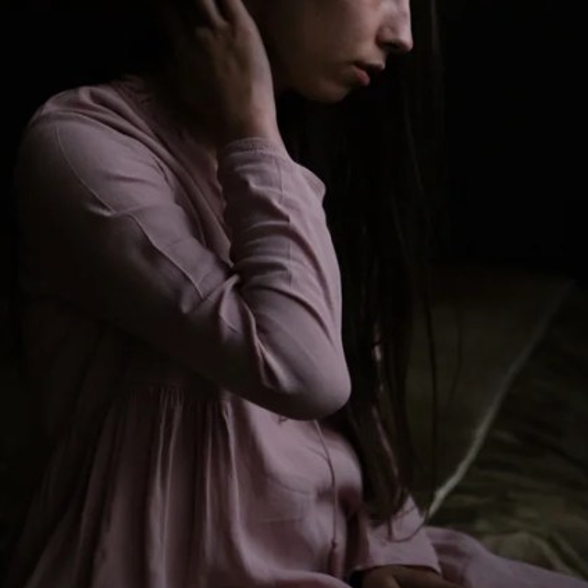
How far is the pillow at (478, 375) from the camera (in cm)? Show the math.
Opposite edges: (563, 279), (426, 516)
True size ≈ 37.3 cm
Size in pixels = √((563 - 426)² + (516 - 279)²) = 274 px
Focal length ≈ 1500 px
Depth = focal length · true size / size in pixels = 1500 · 37.3 / 274 = 204.2 cm
